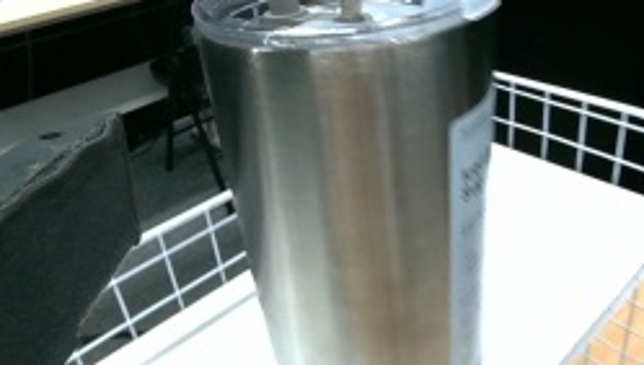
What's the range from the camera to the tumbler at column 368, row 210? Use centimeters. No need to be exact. 15 centimeters
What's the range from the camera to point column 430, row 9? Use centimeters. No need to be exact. 13 centimeters
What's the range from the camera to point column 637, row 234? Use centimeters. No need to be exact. 29 centimeters
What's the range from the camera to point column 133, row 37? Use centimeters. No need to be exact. 196 centimeters
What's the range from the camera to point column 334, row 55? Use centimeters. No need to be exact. 13 centimeters
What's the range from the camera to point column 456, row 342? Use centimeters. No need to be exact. 19 centimeters
